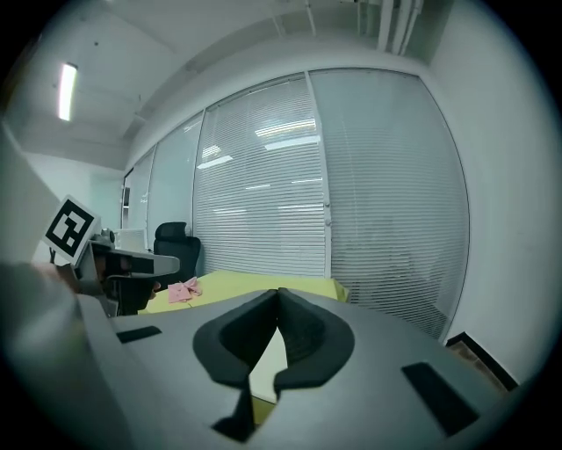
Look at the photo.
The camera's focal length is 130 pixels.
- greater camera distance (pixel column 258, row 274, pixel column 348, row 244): Pixel column 258, row 274.
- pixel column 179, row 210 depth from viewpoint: 105.5 cm.
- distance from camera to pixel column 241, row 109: 90.4 cm.
